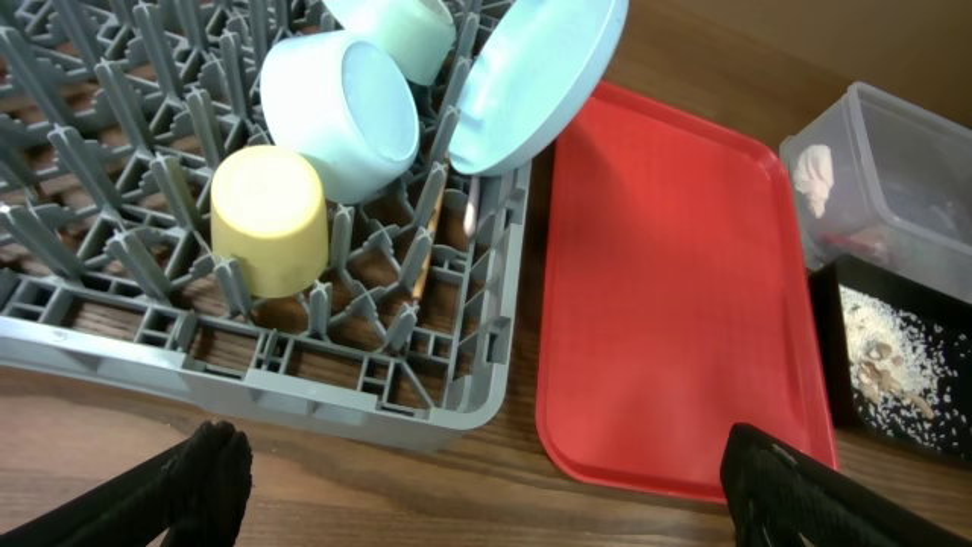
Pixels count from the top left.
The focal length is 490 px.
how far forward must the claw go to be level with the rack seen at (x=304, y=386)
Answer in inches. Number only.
5.0
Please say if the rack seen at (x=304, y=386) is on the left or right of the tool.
left
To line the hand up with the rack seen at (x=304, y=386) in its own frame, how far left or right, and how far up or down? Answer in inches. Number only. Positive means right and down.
(-3.6, 3.4)
